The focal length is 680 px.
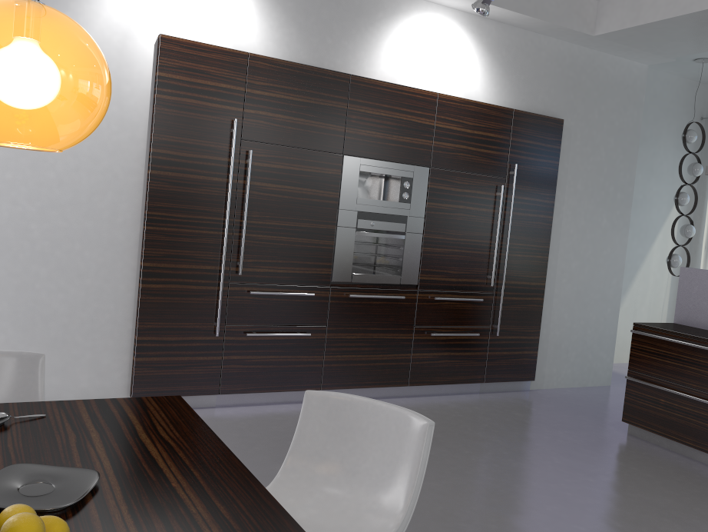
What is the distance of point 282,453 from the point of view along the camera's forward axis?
13.4 feet

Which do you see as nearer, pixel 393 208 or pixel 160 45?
pixel 160 45

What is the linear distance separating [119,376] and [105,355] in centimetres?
17

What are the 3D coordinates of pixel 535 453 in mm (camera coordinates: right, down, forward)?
(1203, 1243, 4525)

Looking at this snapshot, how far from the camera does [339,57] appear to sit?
16.6 ft

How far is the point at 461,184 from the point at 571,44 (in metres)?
1.78

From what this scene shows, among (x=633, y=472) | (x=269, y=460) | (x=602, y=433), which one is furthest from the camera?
(x=602, y=433)

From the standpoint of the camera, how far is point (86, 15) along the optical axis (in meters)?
4.22

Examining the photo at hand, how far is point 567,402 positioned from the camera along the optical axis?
6010 mm

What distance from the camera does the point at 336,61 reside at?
5058 mm

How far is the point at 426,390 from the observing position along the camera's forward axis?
5.77 m

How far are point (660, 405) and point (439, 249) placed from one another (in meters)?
2.02

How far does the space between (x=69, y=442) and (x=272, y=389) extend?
326cm

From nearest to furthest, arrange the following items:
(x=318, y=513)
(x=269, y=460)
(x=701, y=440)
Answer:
(x=318, y=513) → (x=269, y=460) → (x=701, y=440)

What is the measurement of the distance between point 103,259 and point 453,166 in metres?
2.82

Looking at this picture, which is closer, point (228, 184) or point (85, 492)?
point (85, 492)

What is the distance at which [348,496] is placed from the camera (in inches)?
91.2

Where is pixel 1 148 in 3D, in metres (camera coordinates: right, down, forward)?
(-2.11, -0.70, 4.08)

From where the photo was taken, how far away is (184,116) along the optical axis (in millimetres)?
4512

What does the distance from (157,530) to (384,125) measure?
4.23m

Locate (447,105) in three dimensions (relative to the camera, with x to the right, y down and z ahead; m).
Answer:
(0.76, -1.30, 5.50)

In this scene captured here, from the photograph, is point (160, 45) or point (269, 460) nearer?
point (269, 460)

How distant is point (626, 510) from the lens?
3.72 metres
